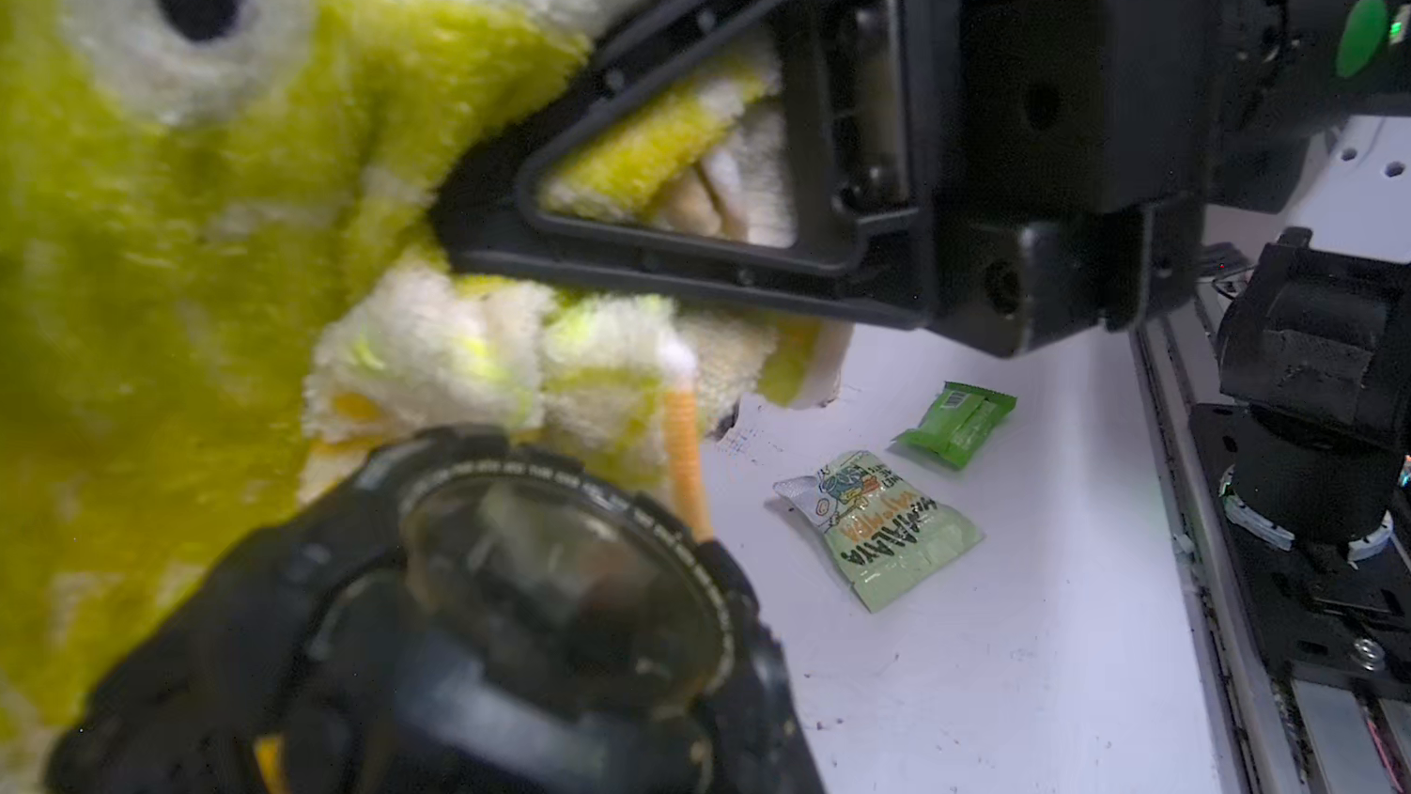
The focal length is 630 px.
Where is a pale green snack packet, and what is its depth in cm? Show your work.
Location: (893, 536)
Opposite edges: (836, 457), (928, 574)
Apparent span = sqrt((928 - 836)**2 + (574 - 457)**2) = 149 px
Actual span ~ 9.5 cm
Depth = focal length * actual span / apparent span = 630 * 9.5 / 149 = 40.2 cm
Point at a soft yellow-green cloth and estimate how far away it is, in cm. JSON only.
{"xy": [148, 304], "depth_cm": 7.9}
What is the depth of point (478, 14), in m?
0.074
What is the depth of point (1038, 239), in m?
0.089
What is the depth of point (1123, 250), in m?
0.091
